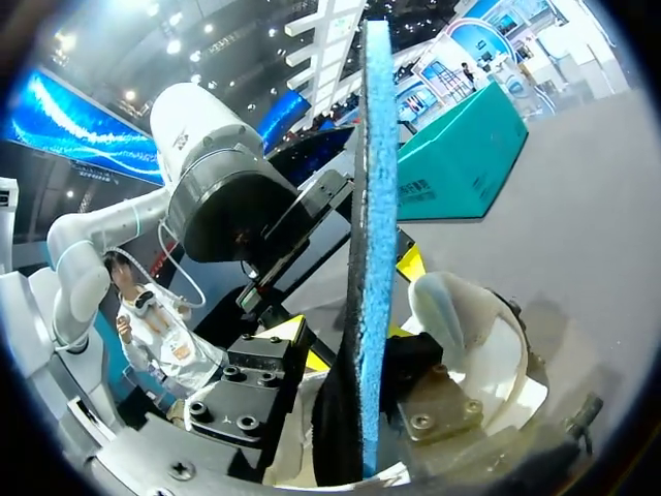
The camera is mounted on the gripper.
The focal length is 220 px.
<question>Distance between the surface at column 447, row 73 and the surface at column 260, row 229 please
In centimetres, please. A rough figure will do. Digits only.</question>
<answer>709</answer>
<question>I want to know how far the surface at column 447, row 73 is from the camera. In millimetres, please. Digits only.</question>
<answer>4340</answer>
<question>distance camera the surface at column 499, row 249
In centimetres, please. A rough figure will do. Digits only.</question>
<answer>21</answer>
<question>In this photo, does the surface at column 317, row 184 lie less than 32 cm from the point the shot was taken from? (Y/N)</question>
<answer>Y</answer>
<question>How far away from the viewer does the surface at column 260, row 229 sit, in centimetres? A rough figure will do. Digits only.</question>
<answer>14</answer>
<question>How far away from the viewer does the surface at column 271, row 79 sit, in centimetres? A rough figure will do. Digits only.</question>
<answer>512</answer>
